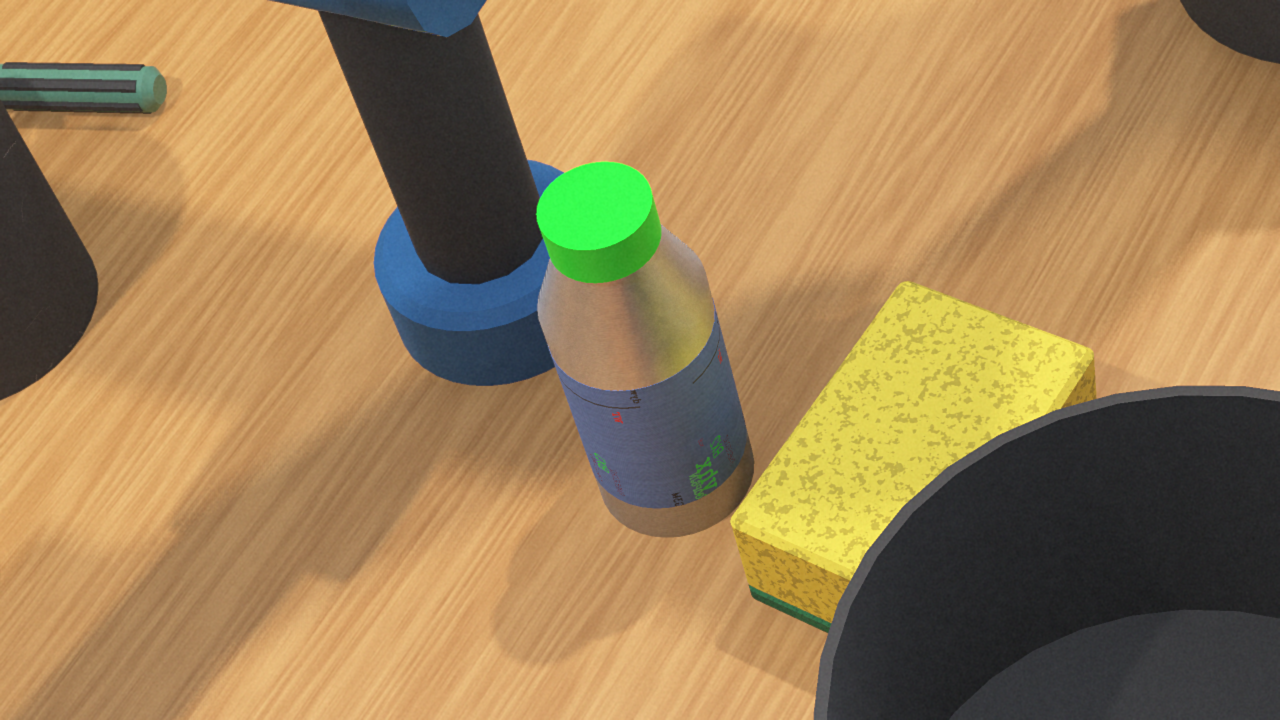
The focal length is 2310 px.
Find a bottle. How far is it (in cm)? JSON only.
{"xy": [640, 355], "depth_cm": 60.0}
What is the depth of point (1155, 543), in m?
0.590
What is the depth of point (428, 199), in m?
0.664
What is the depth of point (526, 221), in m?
0.685
